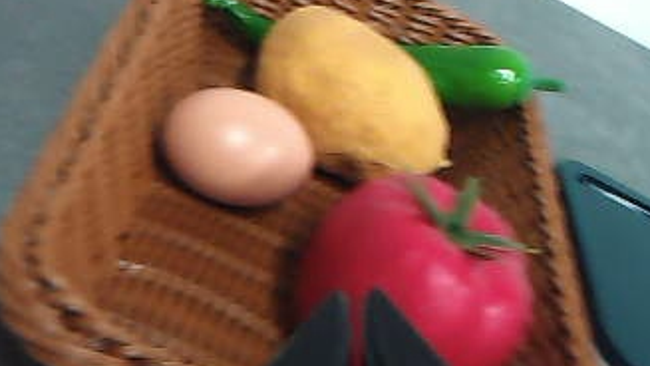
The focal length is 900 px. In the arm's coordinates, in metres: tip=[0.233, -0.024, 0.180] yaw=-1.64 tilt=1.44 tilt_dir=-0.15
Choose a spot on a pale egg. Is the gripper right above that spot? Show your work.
Pale egg: pixel (239, 148)
Going straight down, the gripper lands: below the picture
Offset right in the picture ≈ 0.006 m
Offset up in the picture ≈ 0.188 m
Picture right, in the arm's axes = (cos(yaw), sin(yaw)) = (cos(-1.64), sin(-1.64)) = (-0.069, -0.998)
Picture up, in the arm's axes = (-sin(yaw), cos(yaw)) = (0.998, -0.069)
Move = offset right · picture right + offset up · picture up = 0.006 · (-0.069, -0.998) + 0.188 · (0.998, -0.069) = (0.187, -0.019) m
Target = tip + move = (0.233, -0.024) + (0.187, -0.019) = (0.420, -0.043) m
Distance to move = √(0.187² + (-0.019)²) = 0.188 m
Lined up (within 0.02 m)? 0.188 ≥ 0.02, so no
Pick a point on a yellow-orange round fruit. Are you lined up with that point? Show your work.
Yellow-orange round fruit: pixel (352, 90)
Going straight down, the gripper lands: below the picture
Offset right in the picture ≈ 0.041 m
Offset up in the picture ≈ 0.230 m
Picture right, in the arm's axes = (cos(yaw), sin(yaw)) = (cos(-1.64), sin(-1.64)) = (-0.069, -0.998)
Picture up, in the arm's axes = (-sin(yaw), cos(yaw)) = (0.998, -0.069)
Move = offset right · picture right + offset up · picture up = 0.041 · (-0.069, -0.998) + 0.230 · (0.998, -0.069) = (0.227, -0.057) m
Target = tip + move = (0.233, -0.024) + (0.227, -0.057) = (0.460, -0.081) m
Distance to move = √(0.227² + (-0.057)²) = 0.234 m
Lined up (within 0.02 m)? 0.234 ≥ 0.02, so no
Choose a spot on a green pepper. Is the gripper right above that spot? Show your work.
Green pepper: pixel (472, 74)
Going straight down, the gripper lands: below the picture
Offset right in the picture ≈ 0.103 m
Offset up in the picture ≈ 0.290 m
Picture right, in the arm's axes = (cos(yaw), sin(yaw)) = (cos(-1.64), sin(-1.64)) = (-0.069, -0.998)
Picture up, in the arm's axes = (-sin(yaw), cos(yaw)) = (0.998, -0.069)
Move = offset right · picture right + offset up · picture up = 0.103 · (-0.069, -0.998) + 0.290 · (0.998, -0.069) = (0.282, -0.123) m
Target = tip + move = (0.233, -0.024) + (0.282, -0.123) = (0.515, -0.147) m
Distance to move = √(0.282² + (-0.123)²) = 0.308 m
Lined up (within 0.02 m)? 0.308 ≥ 0.02, so no
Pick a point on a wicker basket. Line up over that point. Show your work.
Wicker basket: pixel (86, 309)
Going straight down, the gripper lands: below the picture
Offset right in the picture ≈ -0.027 m
Offset up in the picture ≈ 0.073 m
Picture right, in the arm's axes = (cos(yaw), sin(yaw)) = (cos(-1.64), sin(-1.64)) = (-0.069, -0.998)
Picture up, in the arm's axes = (-sin(yaw), cos(yaw)) = (0.998, -0.069)
Move = offset right · picture right + offset up · picture up = -0.027 · (-0.069, -0.998) + 0.073 · (0.998, -0.069) = (0.075, 0.022) m
Target = tip + move = (0.233, -0.024) + (0.075, 0.022) = (0.308, -0.002) m
Distance to move = √(0.075² + 0.022²) = 0.078 m
Lined up before the move (within 0.02 m)? 0.078 ≥ 0.02, so no
